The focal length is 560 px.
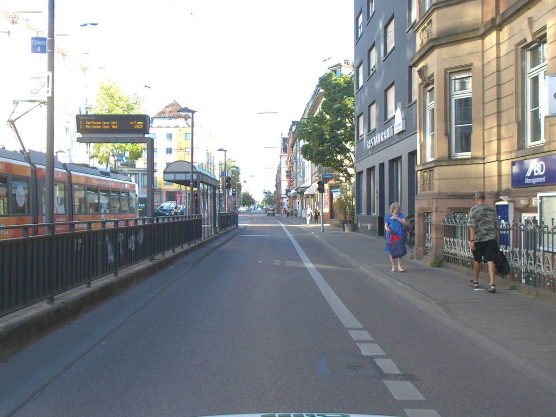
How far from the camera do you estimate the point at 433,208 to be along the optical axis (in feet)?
49.6

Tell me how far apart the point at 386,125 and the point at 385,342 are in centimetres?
1936

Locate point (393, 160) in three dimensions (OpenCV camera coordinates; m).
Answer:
(5.04, -2.01, 24.45)

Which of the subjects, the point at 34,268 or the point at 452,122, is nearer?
the point at 34,268

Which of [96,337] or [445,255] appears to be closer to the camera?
[96,337]

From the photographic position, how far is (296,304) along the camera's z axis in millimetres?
9325

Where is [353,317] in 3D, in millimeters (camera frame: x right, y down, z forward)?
(1098, 1521, 8219)

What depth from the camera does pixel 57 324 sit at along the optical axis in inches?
252

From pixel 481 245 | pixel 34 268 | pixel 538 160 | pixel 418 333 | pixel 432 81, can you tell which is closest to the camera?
pixel 34 268

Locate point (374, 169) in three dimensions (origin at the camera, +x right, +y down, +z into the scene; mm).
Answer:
(5058, -1968, 29490)

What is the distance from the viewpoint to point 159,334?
698 centimetres

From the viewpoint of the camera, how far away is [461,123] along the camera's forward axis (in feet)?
47.1

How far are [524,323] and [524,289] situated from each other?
2.33m

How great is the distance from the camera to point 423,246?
633 inches

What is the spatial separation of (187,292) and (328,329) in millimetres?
3883

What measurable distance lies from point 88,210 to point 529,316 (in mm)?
20388

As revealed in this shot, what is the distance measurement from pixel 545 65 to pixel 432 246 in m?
5.67

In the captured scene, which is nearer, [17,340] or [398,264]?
[17,340]

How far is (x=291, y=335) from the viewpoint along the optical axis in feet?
23.6

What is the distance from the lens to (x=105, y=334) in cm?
688

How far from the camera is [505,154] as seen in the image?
13.0 metres

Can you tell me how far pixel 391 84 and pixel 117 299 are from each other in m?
18.7

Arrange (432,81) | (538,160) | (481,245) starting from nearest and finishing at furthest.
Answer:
(481,245) < (538,160) < (432,81)
